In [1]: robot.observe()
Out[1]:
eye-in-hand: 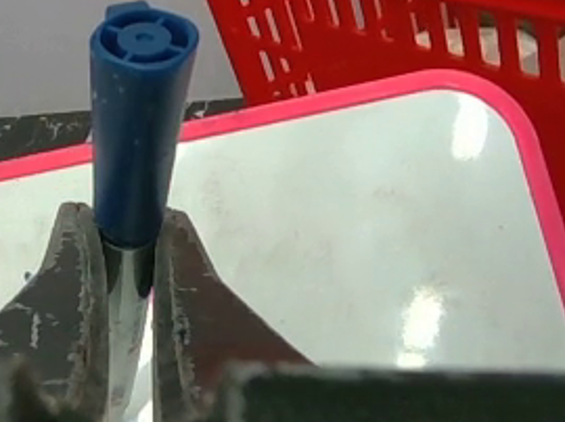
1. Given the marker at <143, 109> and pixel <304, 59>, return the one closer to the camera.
The marker at <143, 109>
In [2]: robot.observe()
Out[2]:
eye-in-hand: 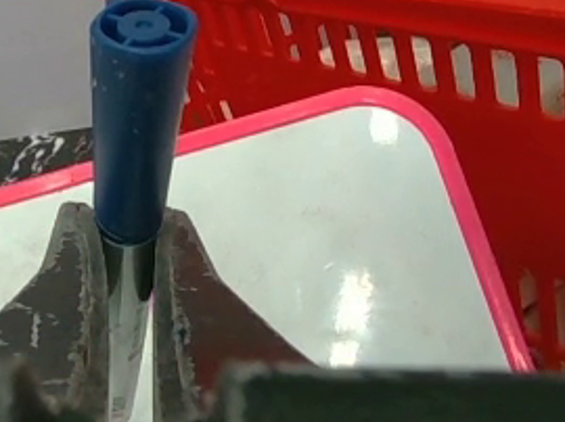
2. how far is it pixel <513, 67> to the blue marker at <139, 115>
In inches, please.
8.3 inches
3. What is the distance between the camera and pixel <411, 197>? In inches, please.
9.3 inches
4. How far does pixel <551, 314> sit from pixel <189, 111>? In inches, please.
7.9 inches
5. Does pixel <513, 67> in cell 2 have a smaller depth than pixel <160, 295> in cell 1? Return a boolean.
False
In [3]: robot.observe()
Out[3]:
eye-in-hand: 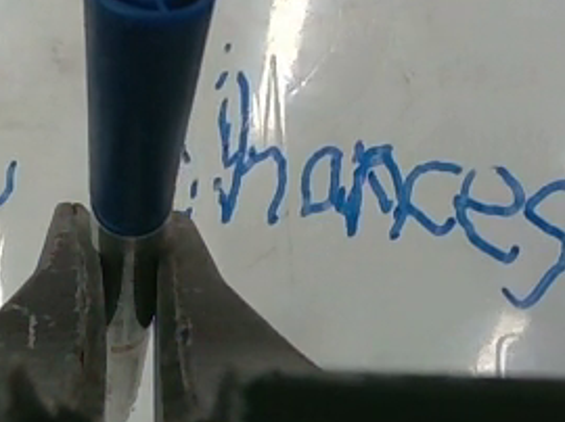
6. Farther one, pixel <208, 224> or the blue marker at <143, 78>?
Pixel <208, 224>
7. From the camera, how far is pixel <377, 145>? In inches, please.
10.1 inches
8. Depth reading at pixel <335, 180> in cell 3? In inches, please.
10.1 inches
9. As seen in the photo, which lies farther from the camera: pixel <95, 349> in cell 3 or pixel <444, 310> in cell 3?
Pixel <444, 310> in cell 3
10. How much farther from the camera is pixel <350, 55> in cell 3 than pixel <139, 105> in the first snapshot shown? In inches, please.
6.4 inches
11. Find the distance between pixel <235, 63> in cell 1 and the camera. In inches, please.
17.4 inches
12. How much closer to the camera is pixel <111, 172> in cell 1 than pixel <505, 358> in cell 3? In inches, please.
5.3 inches
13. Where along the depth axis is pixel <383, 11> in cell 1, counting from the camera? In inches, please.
13.0 inches
